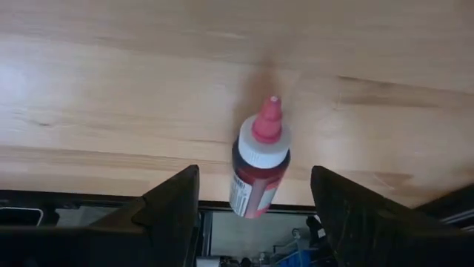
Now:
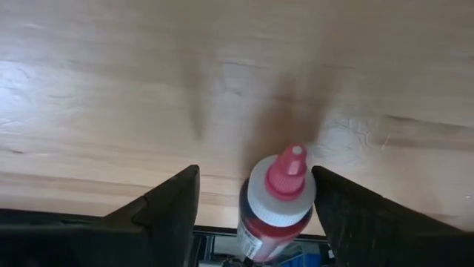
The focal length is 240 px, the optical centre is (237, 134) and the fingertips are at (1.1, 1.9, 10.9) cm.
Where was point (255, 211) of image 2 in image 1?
[245, 157]
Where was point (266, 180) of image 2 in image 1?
[253, 129]
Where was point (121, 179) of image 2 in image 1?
[132, 150]
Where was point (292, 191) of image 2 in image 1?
[273, 134]
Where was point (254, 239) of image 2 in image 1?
[244, 187]
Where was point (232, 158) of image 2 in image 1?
[223, 121]
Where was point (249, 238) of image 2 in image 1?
[241, 187]
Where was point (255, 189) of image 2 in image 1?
[245, 136]
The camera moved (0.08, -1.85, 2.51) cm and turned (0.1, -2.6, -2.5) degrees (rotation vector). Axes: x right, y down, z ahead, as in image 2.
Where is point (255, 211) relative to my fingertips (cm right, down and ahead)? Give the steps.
Same point in image 1: (245, 157)
Lens distortion: small
Without the rotation = (245, 157) rotated by (-0.1, 2.6, 2.5) degrees = (255, 158)
Shift in y = 158 - 211 = -53 px
Pixels from centre = 158 - 134 = 24 px
Depth = (focal length * move down - pixels from centre * move ahead) / shift = (240 * (-1.85) - 24 * 2.51) / (-53) = (-444 - 60.24) / (-53) = -504.24 / (-53) = 9.5 cm
Right of the camera = (x - centre x) * depth / focal length = (255 - 237) * 9.5 / 240 = 0.7 cm
Down from the camera = (y - centre y) * depth / focal length = (211 - 134) * 9.5 / 240 = 3.0 cm
Offset = (right, down, depth) - fingertips = (0.7, 3.0, 9.5) - (1.1, 1.9, 10.9) = (-0.4, 1.1, -1.4) cm
Between the fingers? yes
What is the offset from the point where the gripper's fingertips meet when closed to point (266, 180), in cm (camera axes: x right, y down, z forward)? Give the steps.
Same point in image 1: (253, 129)
Lens distortion: small
Without the rotation = (253, 129) rotated by (-0.1, 2.6, 2.5) degrees = (264, 130)
Shift in y = 130 - 180 = -50 px
Pixels from centre = 130 - 134 = -4 px
Depth = (focal length * move down - pixels from centre * move ahead) / shift = (240 * (-1.85) - (-4) * 2.51) / (-50) = (-444 - (-10.04)) / (-50) = -433.96 / (-50) = 8.7 cm
Right of the camera = (x - centre x) * depth / focal length = (266 - 237) * 8.7 / 240 = 1.1 cm
Down from the camera = (y - centre y) * depth / focal length = (180 - 134) * 8.7 / 240 = 1.7 cm
Offset = (right, down, depth) - fingertips = (1.1, 1.7, 8.7) - (1.1, 1.9, 10.9) = (0.0, -0.2, -2.2) cm
Between the fingers? yes
